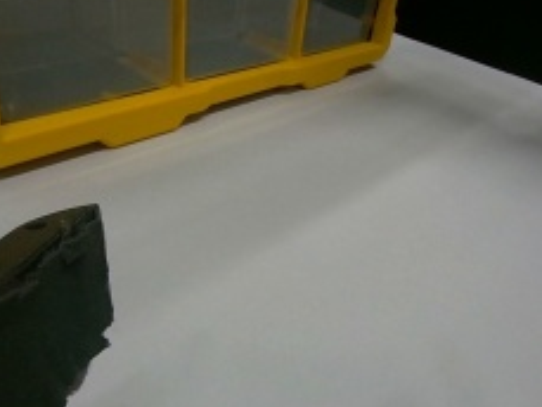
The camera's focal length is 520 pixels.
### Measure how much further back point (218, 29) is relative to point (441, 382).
15.7 centimeters

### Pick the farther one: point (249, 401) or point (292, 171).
point (292, 171)

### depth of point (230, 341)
20.9 centimeters

